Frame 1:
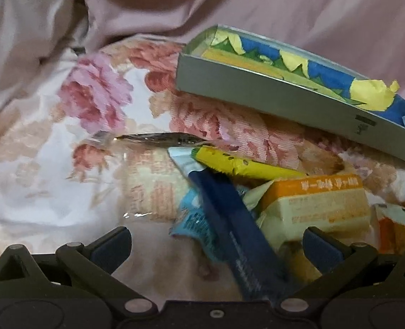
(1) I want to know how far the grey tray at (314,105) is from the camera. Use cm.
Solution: Estimated at 22.1 centimetres.
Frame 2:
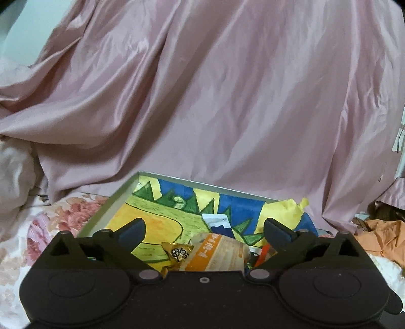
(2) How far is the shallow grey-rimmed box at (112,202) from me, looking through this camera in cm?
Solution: Around 28.2 centimetres.
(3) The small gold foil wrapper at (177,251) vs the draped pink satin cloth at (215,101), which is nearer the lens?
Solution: That's the small gold foil wrapper.
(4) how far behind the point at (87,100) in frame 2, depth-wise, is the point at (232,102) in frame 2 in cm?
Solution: Around 17.1 centimetres deeper.
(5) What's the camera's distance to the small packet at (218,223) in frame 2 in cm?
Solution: 31.1 centimetres.
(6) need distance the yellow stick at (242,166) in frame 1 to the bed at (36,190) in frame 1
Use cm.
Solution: Close to 18.6 centimetres.
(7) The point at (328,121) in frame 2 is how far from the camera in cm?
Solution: It's roughly 42.5 centimetres from the lens.
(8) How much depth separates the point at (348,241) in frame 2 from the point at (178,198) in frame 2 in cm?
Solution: by 30.6 centimetres
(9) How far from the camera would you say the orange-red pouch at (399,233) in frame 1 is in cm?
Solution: Looks like 21.9 centimetres.
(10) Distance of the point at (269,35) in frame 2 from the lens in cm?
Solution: 35.6 centimetres, roughly.
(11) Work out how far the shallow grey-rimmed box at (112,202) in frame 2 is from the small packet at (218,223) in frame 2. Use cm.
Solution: Best guess: 18.1 centimetres.
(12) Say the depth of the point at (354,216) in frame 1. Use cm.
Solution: The depth is 19.9 centimetres.
